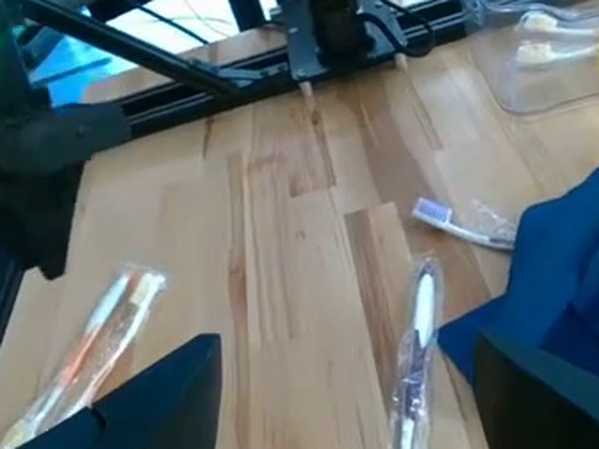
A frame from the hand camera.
how far to strafe and how far to raise or lower to aim at the orange packet near (86, 353)
Measure in centimetres.
Answer: left by 18.6, then down by 18.5
What is the projected distance from the fingertips to the orange packet near (86, 353) along the approach direction, in centimetres?
Answer: 31.3
